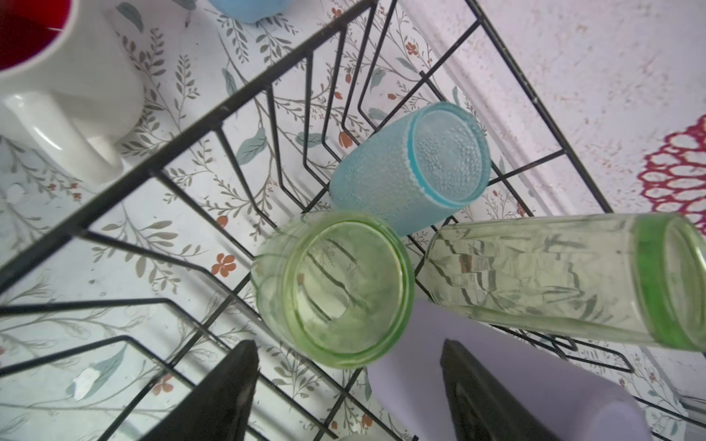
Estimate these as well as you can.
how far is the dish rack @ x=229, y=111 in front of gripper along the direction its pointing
1.5 in
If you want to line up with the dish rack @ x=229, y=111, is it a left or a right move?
Left
